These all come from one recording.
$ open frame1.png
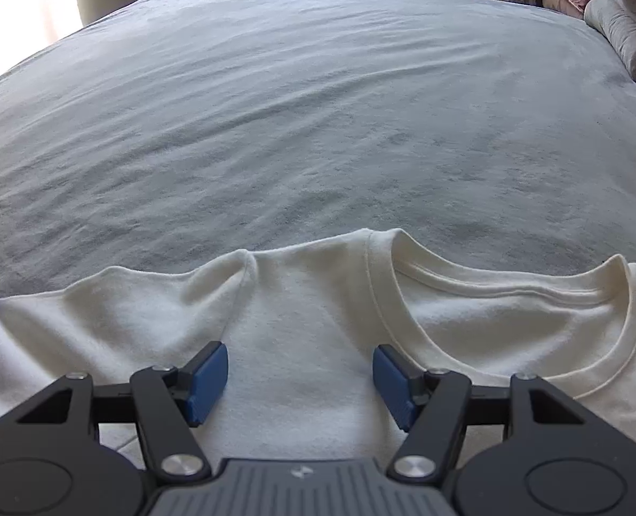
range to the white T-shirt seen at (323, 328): 171 mm
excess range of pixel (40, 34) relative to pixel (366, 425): 1147 mm
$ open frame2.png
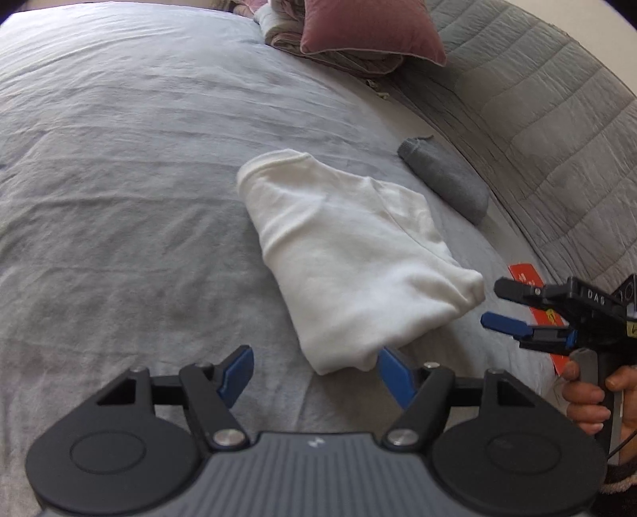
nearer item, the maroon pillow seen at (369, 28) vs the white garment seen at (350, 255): the white garment
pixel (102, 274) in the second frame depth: 147 mm
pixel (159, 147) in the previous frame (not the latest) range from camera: 306 mm
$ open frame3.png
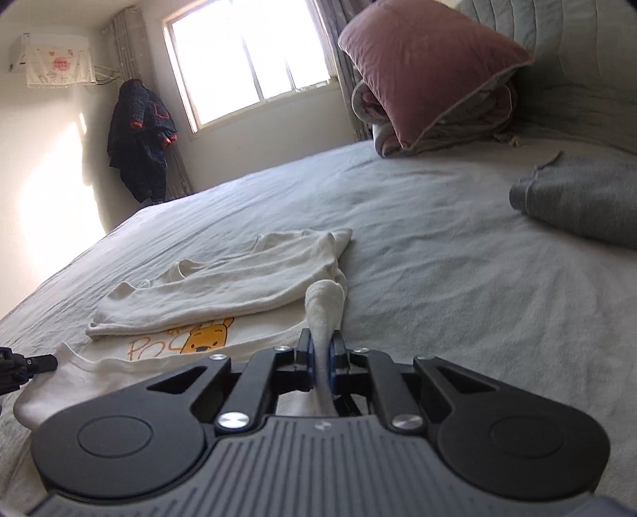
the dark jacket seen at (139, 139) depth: 1970 mm
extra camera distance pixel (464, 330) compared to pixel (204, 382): 104 mm
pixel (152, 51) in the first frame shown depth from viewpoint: 570 mm
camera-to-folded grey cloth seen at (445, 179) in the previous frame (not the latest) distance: 467 mm
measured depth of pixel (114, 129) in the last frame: 1917 mm
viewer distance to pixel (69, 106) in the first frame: 422 mm
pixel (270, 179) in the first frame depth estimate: 263 mm
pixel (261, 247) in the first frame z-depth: 216 mm
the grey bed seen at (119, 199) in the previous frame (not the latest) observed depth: 180 mm
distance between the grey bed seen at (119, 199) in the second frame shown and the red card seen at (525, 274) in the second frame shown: 642 mm
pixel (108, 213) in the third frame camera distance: 1963 mm
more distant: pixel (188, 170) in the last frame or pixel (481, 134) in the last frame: pixel (188, 170) in the last frame
